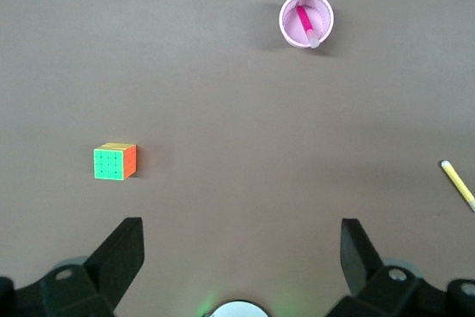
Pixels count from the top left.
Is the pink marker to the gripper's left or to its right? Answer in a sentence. The pink marker lies to the gripper's right.
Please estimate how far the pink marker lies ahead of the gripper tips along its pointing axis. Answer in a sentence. The forward offset of the pink marker from the gripper's fingertips along the tool axis is 40.6 cm.
